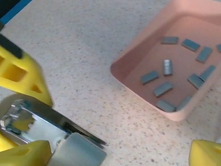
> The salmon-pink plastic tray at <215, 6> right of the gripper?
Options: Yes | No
Yes
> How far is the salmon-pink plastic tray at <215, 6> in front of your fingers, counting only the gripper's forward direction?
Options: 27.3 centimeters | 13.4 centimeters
27.3 centimeters
